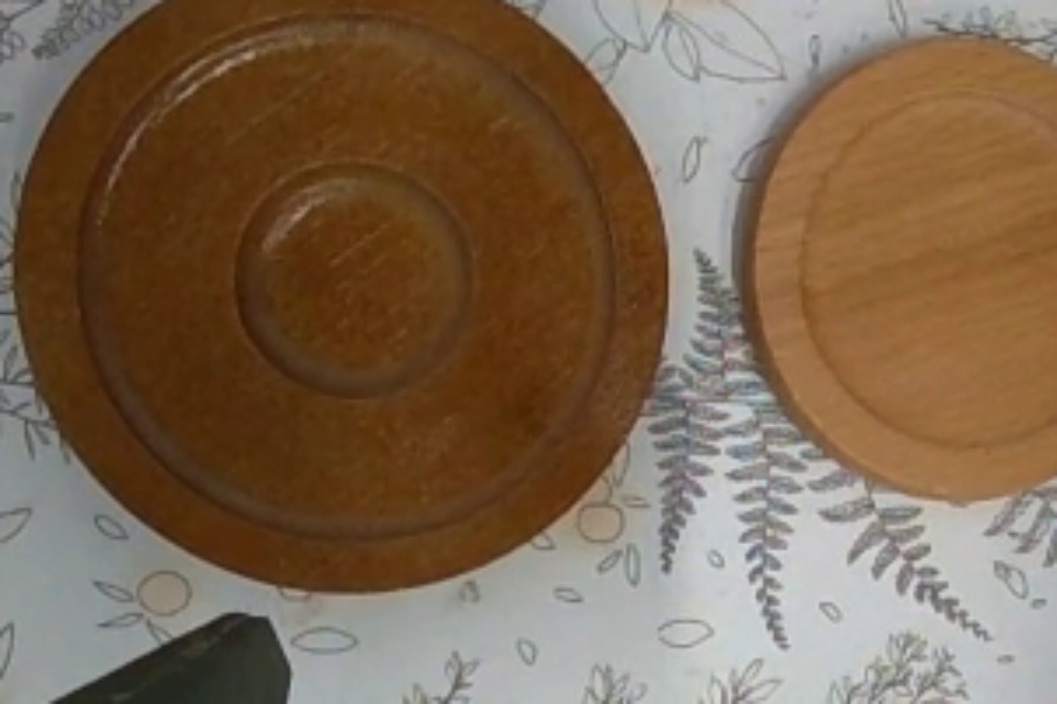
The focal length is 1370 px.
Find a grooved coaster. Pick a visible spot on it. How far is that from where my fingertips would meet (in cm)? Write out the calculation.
Where the fingertips would meet: pixel (683, 648), depth: about 14.9 cm
Grooved coaster: pixel (341, 229), depth: about 23.5 cm
Forward = object depth - fingertip depth = 23.5 - 14.9 = 8.6 cm
Right of the fingertips: about -6.1 cm
Down from the fingertips: about -6.2 cm
Distance = sqrt(forward^2 + right^2 + down^2) = sqrt(8.6^2 + (-6.1)^2 + (-6.2)^2) = 12.2 cm
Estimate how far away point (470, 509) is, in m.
0.240
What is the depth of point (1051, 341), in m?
0.271
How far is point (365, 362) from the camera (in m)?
0.237
